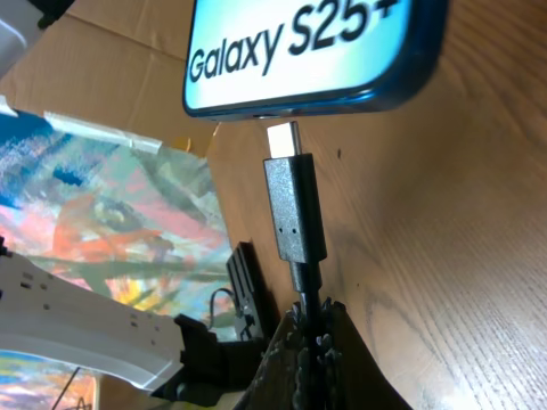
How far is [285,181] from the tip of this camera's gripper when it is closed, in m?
0.042

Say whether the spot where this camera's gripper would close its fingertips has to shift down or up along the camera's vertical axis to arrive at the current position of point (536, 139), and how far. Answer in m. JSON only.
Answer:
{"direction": "up", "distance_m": 0.086}

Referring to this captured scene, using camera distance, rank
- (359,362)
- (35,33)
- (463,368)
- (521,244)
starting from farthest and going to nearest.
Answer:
(463,368) > (521,244) > (35,33) > (359,362)

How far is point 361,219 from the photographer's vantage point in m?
0.424

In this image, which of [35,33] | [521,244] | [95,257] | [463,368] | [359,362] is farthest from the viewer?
[95,257]

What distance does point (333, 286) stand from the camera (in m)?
0.447

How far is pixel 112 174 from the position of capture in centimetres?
92.6

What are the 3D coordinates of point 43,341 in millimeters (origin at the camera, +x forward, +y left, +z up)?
(309, 182, -109)

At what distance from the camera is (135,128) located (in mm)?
845

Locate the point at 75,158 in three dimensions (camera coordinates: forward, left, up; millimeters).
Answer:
(877, 447, 105)

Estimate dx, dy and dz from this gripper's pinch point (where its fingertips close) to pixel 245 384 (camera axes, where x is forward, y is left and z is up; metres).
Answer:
(0.363, 0.041, -0.186)

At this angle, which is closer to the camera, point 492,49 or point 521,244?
point 521,244

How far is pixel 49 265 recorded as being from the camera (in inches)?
42.70

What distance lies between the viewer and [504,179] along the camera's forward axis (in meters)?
0.290

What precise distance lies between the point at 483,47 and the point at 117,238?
1.001 metres

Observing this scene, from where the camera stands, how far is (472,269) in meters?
0.300

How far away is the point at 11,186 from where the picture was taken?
885 millimetres

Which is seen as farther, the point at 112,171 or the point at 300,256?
the point at 112,171

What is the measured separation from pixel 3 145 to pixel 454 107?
0.876m

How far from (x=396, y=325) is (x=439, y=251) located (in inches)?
3.43

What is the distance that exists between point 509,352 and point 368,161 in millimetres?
243

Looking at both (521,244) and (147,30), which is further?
(147,30)

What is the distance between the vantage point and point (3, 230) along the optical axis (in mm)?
964

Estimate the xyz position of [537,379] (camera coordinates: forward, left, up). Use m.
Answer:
(0.246, -0.187, -0.124)

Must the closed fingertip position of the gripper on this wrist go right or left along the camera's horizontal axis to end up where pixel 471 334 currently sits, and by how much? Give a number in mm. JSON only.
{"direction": "right", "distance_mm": 156}

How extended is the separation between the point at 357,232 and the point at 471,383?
19.1 centimetres

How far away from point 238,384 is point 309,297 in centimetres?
41.8
